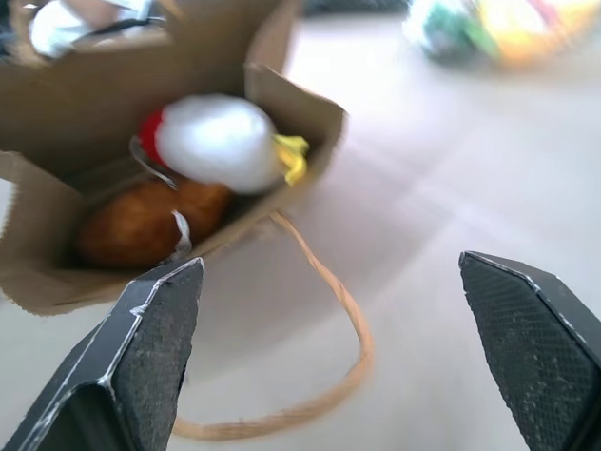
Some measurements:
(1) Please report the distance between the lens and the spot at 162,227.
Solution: I'd say 23.9cm.
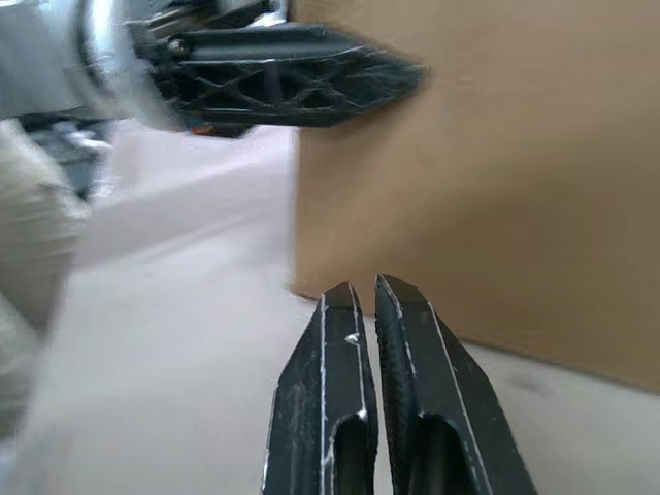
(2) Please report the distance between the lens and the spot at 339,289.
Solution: I'd say 8.4cm.
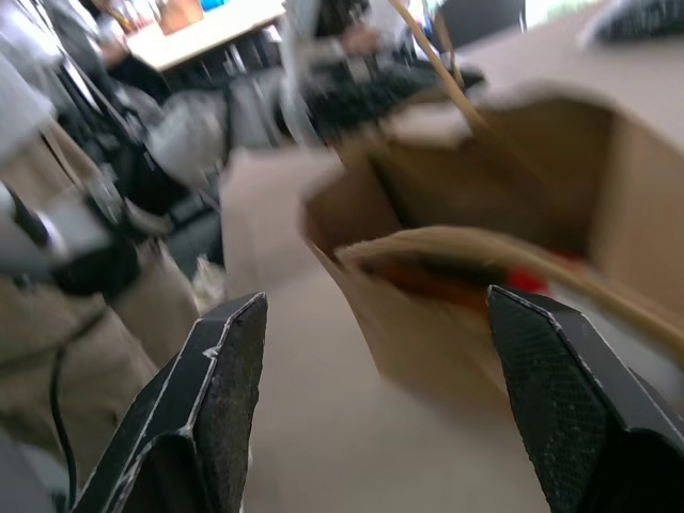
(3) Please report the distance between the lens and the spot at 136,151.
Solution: I'd say 33.2cm.
